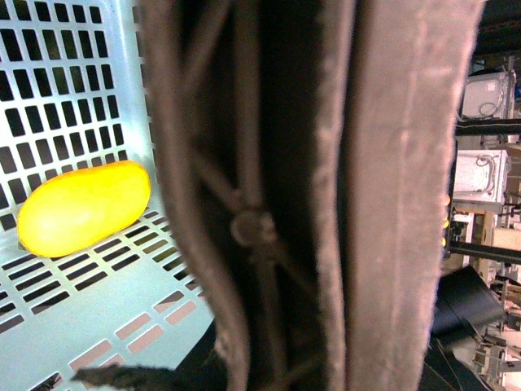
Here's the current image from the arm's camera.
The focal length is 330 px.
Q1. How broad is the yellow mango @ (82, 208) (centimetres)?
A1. 6.4 centimetres

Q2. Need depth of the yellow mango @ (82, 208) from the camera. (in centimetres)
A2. 25.8 centimetres

